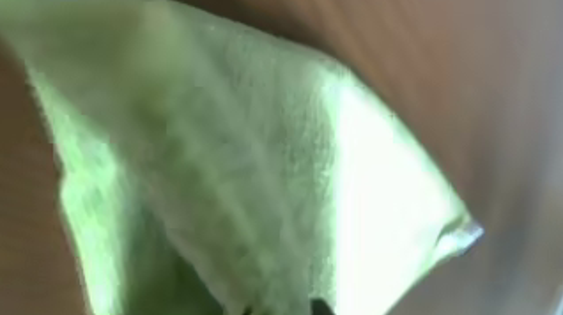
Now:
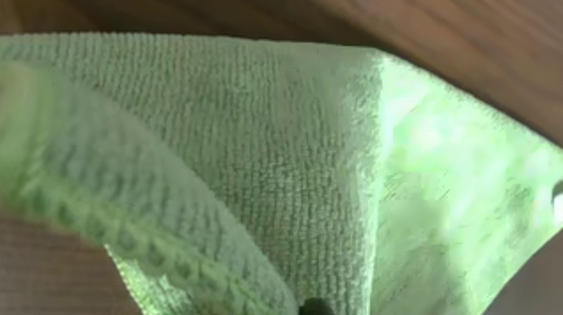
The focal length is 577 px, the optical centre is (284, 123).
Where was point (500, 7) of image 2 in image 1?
[434, 57]
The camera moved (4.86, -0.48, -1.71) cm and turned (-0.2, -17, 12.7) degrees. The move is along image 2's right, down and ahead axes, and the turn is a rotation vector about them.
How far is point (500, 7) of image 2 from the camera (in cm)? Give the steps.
Match in image 1: (434, 57)
Lens distortion: small
Corrected for the turn = (434, 57) rotated by (0.2, 17, -12.7) degrees = (615, -10)
Shift in x = 615 − 500 = 115 px
Pixels from centre = 615 − 284 = 331 px
Depth = (focal length × move right − pixels from centre × move ahead) ÷ shift = (577 × 4.86 − 331 × (-1.71)) ÷ 115 = (2804.22 − (-566.01)) ÷ 115 = 3370.23 ÷ 115 = 29.3 cm
